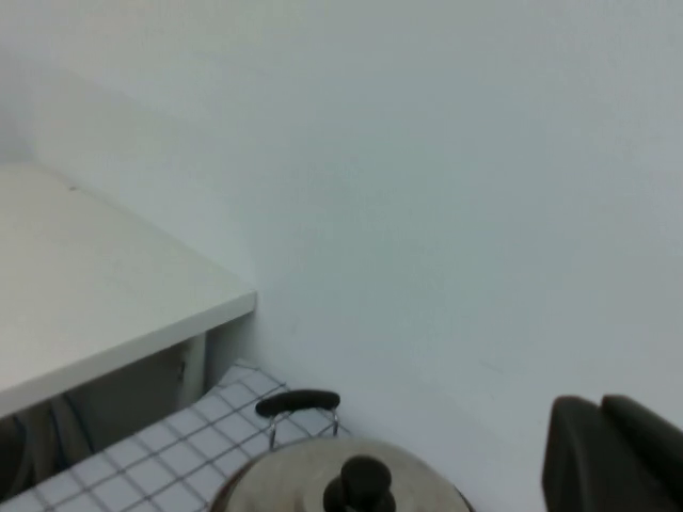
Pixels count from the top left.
The spot at <421, 411> to the white shelf at <97, 289>, how far? (Unit: inches)

It comes to 16.6 inches.

From where this photo was taken, how far away is the spot at <421, 411>? (Unit: inches)

That's 28.2 inches.

How far are the spot at <634, 195> and the spot at <653, 452> from each other? (Unit: inches)

Estimated: 17.5 inches.

Compare the depth of the spot at <297, 217> and the spot at <657, 480>. Which is farther?

The more distant is the spot at <297, 217>.

Is it more than 20 inches from the camera to the white shelf at <97, 289>?

yes

Tell me: the spot at <115, 432> or the spot at <306, 107>, which is nearer the camera?

The spot at <306, 107>, I think.

camera to the spot at <653, 452> distance pls
(Unit: inches)

Its depth is about 3.7 inches.

From the camera, how far is the spot at <634, 195>? (Unit: inches)

19.4 inches.

